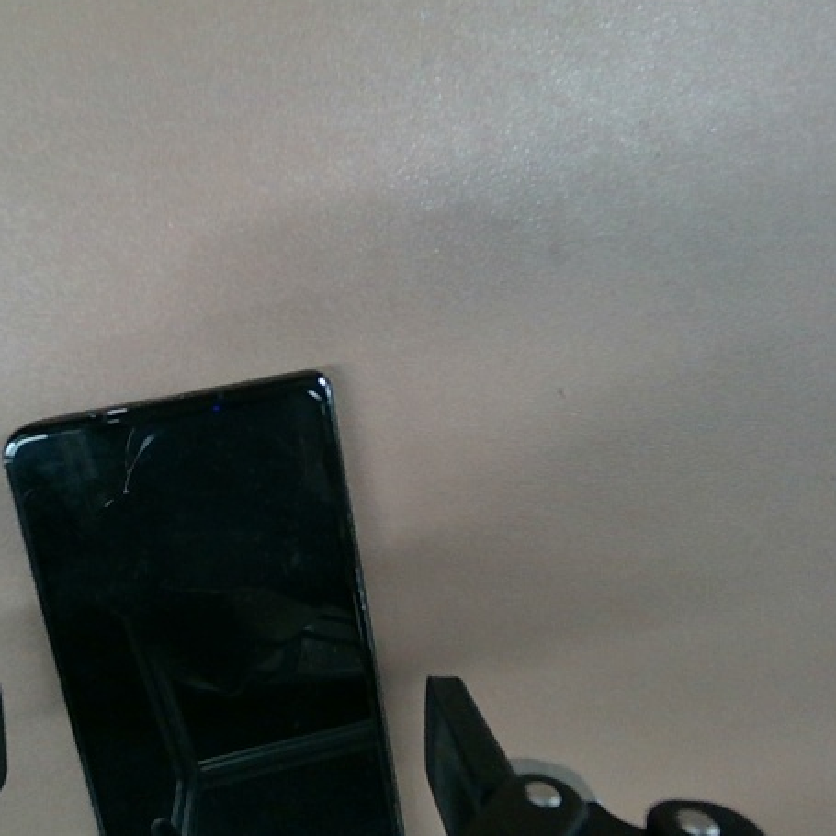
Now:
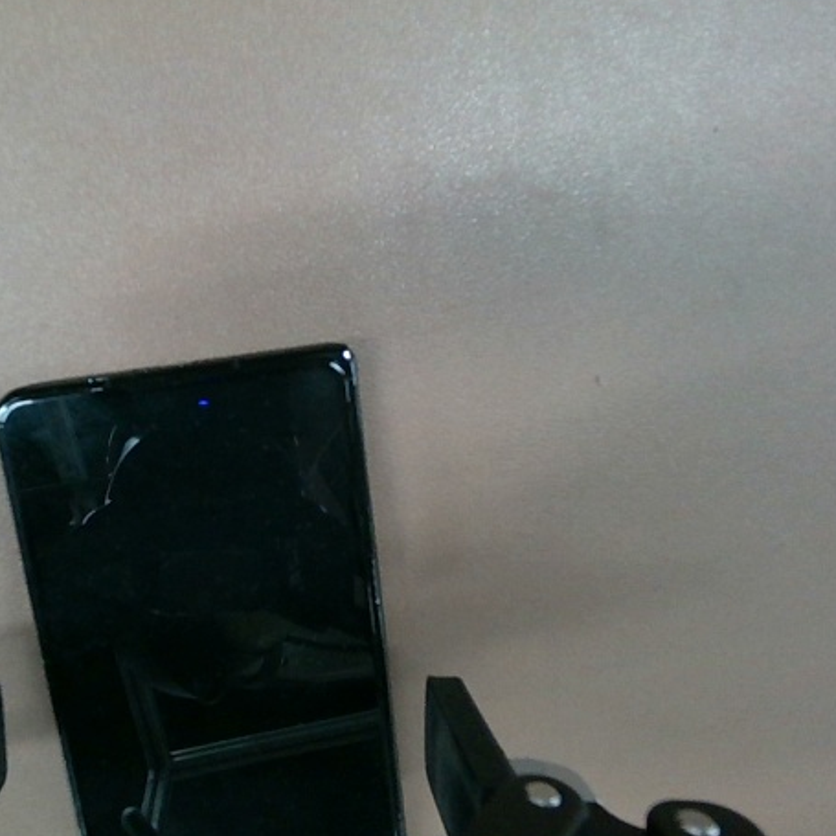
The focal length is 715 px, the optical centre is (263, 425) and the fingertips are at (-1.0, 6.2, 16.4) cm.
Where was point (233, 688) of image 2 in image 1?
[253, 682]
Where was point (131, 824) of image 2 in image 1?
[161, 834]
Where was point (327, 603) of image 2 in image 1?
[322, 607]
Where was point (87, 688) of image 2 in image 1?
[100, 697]
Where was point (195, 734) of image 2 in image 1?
[219, 744]
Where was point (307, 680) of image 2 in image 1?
[322, 677]
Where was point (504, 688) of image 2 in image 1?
[498, 687]
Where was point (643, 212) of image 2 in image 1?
[595, 234]
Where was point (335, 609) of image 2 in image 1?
[329, 612]
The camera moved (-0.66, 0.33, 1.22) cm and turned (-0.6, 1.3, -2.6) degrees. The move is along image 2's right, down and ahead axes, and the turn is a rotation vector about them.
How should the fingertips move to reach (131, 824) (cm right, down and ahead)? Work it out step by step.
Same point in image 1: (161, 834)
Lens distortion: small
With the camera's turn undone = (161, 834) rotated by (0.6, -1.3, 2.6) degrees = (127, 820)
Shift in x = 127 − 131 = -4 px, too small to triangulate
Depth by eye ≈ 15.4 cm
Right of the camera = (x − centre x) × depth / focal length = (131 − 263) × 15.4 / 715 = -2.8 cm
Down from the camera = (y − centre y) × depth / focal length = (824 − 425) × 15.4 / 715 = 8.6 cm
Offset = (right, down, depth) − fingertips = (-2.8, 8.6, 15.4) − (-1.0, 6.2, 16.4) = (-1.8, 2.4, -1.0) cm
Between the fingers? no
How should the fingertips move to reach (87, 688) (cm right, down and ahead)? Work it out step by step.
Same point in image 1: (100, 697)
Lens distortion: small
With the camera's turn undone = (100, 697) rotated by (0.6, -1.3, 2.6) degrees = (71, 682)
Shift in x = 71 − 87 = -16 px
Pixels from centre = 71 − 263 = -192 px
Depth = (focal length × move right − pixels from centre × move ahead) / shift = (715 × (-0.66) − (-192) × 1.22) / (-16) = (-471.9 − (-234.24)) / (-16) = -237.66 / (-16) = 14.9 cm
Right of the camera = (x − centre x) × depth / focal length = (87 − 263) × 14.9 / 715 = -3.7 cm
Down from the camera = (y − centre y) × depth / focal length = (688 − 425) × 14.9 / 715 = 5.5 cm
Offset = (right, down, depth) − fingertips = (-3.7, 5.5, 14.9) − (-1.0, 6.2, 16.4) = (-2.7, -0.7, -1.5) cm
Between the fingers? maybe
